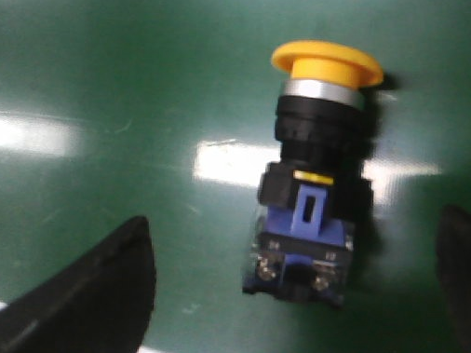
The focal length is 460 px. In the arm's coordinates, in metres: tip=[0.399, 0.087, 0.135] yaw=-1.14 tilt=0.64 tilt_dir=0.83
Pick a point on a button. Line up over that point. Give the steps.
Button: at (316, 179)
Spot straight below the gripper: (321, 243)
Gap right in the image ≈ 0.000 m
Gap up in the image ≈ 0.019 m
Image right, in the arm's axes = (cos(yaw), sin(yaw)) = (cos(-1.14), sin(-1.14)) = (0.418, -0.909)
Image up, in the arm's axes = (-sin(yaw), cos(yaw)) = (0.909, 0.418)
Move = gap right · image right + gap up · image up = 0.000 · (0.418, -0.909) + 0.019 · (0.909, 0.418) = (0.017, 0.008) m
Goal = tip + move = (0.399, 0.087) + (0.017, 0.008) = (0.416, 0.095) m
Distance to move = √(0.017² + 0.008²) = 0.019 m
Already lined up (within 0.02 m)? 0.019 < 0.02, so yes
